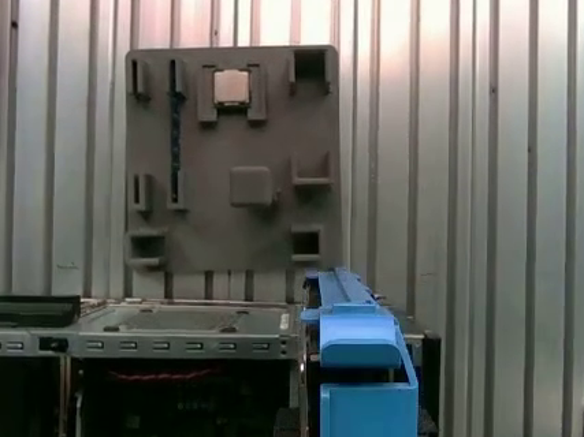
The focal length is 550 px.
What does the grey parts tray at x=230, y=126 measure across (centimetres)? 21 centimetres
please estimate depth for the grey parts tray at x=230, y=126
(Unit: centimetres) 53 centimetres
